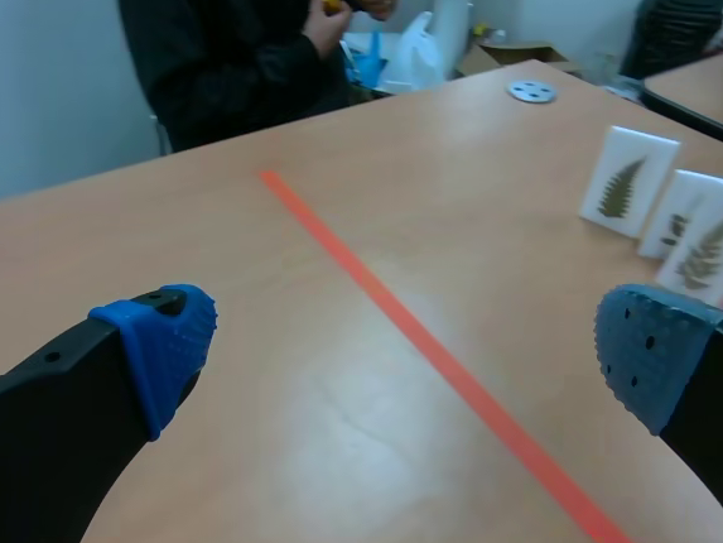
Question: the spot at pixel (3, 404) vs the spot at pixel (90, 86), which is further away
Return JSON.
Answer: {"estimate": "spot at pixel (90, 86)"}

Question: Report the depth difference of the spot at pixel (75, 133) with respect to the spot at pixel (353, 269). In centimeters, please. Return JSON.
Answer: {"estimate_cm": 46.3}

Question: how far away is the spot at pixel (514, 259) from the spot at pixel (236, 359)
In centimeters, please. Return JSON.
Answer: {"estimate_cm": 28.0}

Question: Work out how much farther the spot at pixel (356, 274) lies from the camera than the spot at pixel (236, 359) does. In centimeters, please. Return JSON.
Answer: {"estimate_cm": 7.2}

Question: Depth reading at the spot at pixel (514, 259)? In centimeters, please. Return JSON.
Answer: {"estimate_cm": 49.0}

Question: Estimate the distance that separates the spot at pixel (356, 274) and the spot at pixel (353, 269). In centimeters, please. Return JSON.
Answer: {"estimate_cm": 0.7}

